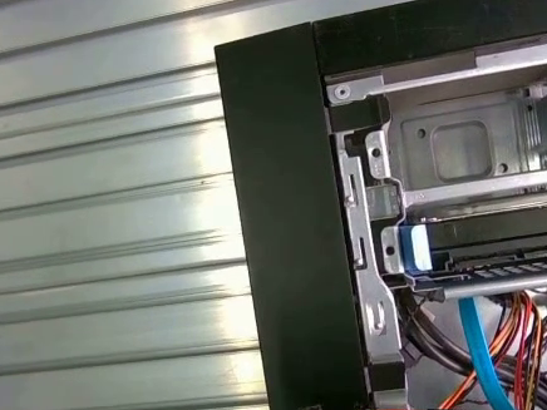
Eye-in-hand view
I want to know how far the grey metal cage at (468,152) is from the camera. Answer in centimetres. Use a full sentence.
From the lens, the grey metal cage at (468,152) is about 32.7 cm away.
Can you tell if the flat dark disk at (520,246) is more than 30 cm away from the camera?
No
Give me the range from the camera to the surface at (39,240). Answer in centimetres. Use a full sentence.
The surface at (39,240) has a depth from the camera of 38.8 cm.
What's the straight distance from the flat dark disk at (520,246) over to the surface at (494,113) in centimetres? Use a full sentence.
The surface at (494,113) lies at a distance from the flat dark disk at (520,246) of about 17.4 cm.
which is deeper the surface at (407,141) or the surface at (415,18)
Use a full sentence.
Between the surface at (407,141) and the surface at (415,18), the one lying at greater depth is the surface at (407,141).
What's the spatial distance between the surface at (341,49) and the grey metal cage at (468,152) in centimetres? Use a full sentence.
The surface at (341,49) and the grey metal cage at (468,152) sit about 19.0 cm from each other.
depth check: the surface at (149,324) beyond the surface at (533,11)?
Yes
